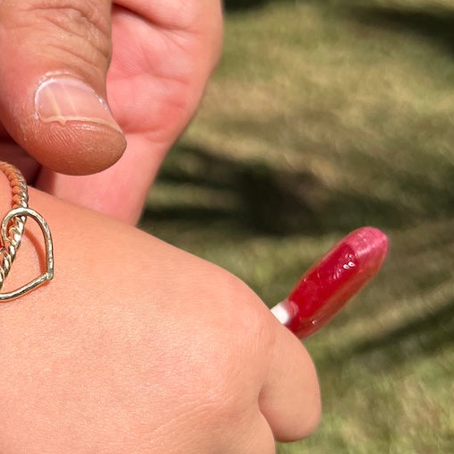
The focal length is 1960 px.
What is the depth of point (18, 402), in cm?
27.7
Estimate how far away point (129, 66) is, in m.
0.35
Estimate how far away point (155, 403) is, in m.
0.28
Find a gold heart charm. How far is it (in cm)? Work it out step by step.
Location: (4, 236)
Endpoints: (10, 300), (32, 209)
Size in the image = sqrt((32 - 10)**2 + (300 - 209)**2) = 94 px
Real size ~ 1.3 cm
Distance = focal length * real size / size in the image = 1960 * 1.3 / 94 = 27.1 cm
